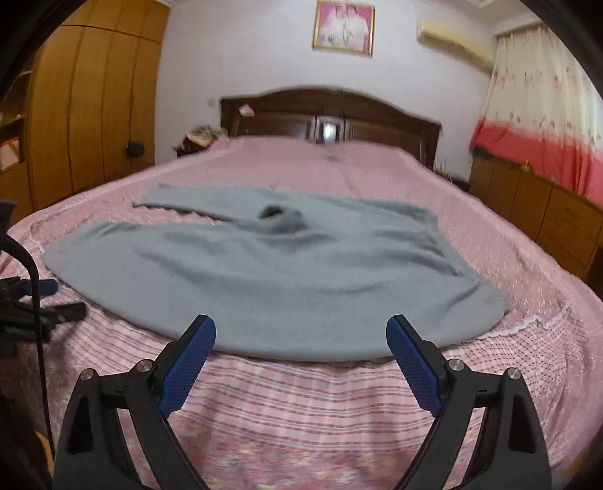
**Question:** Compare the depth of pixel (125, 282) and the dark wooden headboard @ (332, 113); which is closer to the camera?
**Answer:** Pixel (125, 282)

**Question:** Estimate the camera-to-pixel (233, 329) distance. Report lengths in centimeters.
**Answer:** Roughly 19.0 centimeters

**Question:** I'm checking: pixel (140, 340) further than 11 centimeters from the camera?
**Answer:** Yes

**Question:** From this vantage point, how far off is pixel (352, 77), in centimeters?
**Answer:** Roughly 164.4 centimeters

